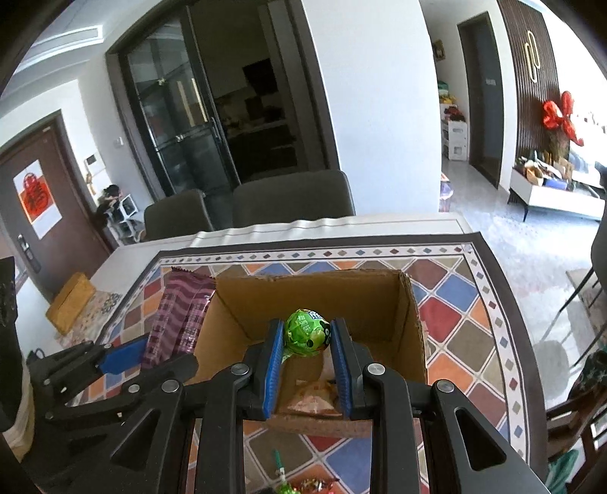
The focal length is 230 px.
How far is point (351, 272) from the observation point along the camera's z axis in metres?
0.235

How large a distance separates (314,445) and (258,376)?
0.241 m

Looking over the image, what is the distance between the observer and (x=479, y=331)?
27.9 centimetres

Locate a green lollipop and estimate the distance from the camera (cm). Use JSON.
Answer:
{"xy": [307, 333], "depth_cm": 10.8}

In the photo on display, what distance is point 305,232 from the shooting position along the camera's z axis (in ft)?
1.931

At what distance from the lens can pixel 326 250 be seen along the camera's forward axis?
51.5 centimetres

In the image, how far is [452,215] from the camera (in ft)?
1.701

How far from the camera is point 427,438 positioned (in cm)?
5.5

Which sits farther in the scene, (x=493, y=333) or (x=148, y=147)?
(x=148, y=147)

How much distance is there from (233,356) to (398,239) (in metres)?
0.405

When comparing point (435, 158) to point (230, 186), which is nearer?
point (435, 158)

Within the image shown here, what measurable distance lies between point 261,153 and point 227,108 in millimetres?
961

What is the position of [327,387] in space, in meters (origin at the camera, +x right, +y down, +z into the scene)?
(0.025, 0.152, 0.254)

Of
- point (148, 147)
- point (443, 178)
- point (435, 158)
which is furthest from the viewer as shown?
point (443, 178)

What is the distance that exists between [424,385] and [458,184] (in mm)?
2768

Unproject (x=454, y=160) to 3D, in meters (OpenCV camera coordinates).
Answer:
(2.119, -1.456, 2.636)

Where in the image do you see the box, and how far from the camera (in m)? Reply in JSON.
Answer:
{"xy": [412, 323], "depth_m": 0.193}

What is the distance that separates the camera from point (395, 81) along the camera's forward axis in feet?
2.778

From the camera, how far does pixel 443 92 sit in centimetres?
239.5
